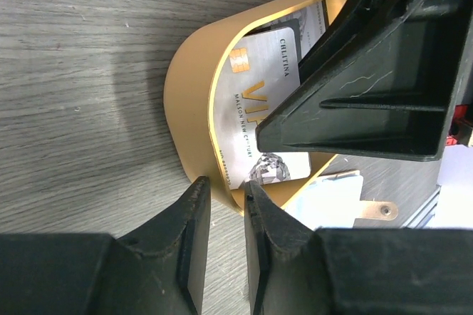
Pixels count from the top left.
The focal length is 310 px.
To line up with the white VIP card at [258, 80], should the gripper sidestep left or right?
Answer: right
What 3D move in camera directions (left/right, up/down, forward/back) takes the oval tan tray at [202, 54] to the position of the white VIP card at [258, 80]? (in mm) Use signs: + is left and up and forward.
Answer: [-26, -6, +24]
